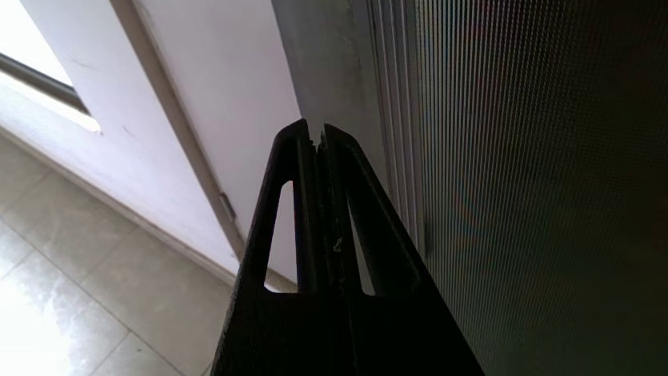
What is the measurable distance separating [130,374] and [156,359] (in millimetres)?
83

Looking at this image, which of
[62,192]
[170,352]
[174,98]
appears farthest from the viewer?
[62,192]

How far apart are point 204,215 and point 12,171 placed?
1367mm

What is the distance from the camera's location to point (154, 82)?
96.7cm

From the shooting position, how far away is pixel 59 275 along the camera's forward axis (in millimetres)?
1760

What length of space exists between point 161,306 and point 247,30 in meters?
1.147

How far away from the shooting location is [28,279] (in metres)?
1.768

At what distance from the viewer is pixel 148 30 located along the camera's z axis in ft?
2.920

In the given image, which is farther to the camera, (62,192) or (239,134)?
(62,192)

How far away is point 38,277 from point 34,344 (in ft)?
0.856

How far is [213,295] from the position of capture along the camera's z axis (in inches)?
63.20

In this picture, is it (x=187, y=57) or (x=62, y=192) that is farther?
(x=62, y=192)

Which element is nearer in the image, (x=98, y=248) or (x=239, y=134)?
(x=239, y=134)

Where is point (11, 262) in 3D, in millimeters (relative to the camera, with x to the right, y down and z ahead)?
(-1189, 279, 1831)

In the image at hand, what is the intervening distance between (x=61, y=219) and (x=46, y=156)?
0.346 m

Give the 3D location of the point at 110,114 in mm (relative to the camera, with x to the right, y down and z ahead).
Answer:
(-547, -180, 1222)

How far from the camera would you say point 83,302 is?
167.1cm

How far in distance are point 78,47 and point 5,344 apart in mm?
1130

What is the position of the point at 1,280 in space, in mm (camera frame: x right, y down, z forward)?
(-1202, 337, 1792)

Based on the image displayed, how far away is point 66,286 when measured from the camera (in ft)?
5.659

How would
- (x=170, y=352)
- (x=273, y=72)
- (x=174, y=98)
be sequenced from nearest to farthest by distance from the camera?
(x=273, y=72), (x=174, y=98), (x=170, y=352)

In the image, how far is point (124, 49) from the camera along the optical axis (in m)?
0.922

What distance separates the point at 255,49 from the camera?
74.7cm
